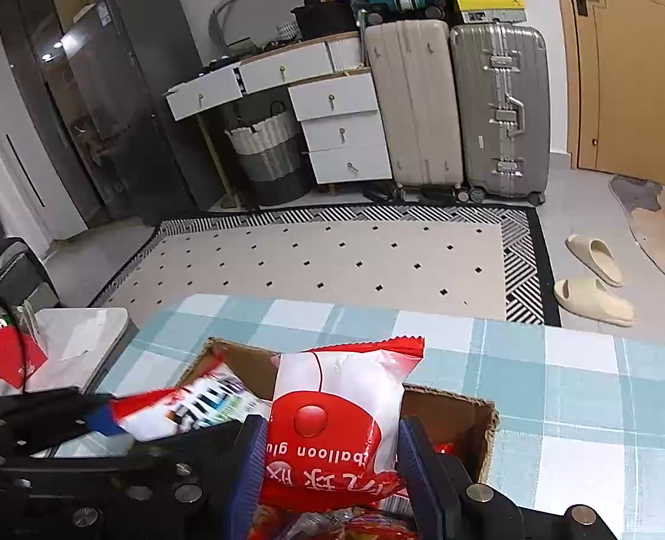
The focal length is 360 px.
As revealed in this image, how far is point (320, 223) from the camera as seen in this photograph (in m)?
1.567

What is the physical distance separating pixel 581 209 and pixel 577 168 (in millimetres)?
497

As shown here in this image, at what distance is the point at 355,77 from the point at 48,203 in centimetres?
278.5

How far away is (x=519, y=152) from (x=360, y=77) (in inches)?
26.58

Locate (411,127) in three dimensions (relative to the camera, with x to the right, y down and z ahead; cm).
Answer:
(30.8, -57.9, 134.1)

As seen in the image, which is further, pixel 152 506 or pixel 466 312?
pixel 466 312

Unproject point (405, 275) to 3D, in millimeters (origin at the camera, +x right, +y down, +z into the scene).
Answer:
(238, 16, 1167)

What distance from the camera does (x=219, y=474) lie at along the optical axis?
0.078 metres

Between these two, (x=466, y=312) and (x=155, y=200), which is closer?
(x=466, y=312)

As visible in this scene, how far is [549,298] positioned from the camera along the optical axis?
0.943 meters

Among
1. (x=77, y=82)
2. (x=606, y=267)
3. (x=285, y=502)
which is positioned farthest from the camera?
(x=77, y=82)

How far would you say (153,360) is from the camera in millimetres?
415

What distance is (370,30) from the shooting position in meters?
1.141

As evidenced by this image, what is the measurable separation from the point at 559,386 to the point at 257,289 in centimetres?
115.6

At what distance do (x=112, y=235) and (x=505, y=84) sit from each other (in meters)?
2.549

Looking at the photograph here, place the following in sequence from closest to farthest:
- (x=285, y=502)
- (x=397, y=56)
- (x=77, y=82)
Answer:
(x=285, y=502)
(x=397, y=56)
(x=77, y=82)

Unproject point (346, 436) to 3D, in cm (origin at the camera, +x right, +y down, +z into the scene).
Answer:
(0.5, 5.4, 10.8)

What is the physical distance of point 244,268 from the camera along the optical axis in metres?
1.435

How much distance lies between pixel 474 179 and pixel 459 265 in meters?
0.458

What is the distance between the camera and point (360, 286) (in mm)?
1181

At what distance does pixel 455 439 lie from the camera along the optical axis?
17.1cm

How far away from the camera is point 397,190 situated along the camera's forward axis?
61.02 inches
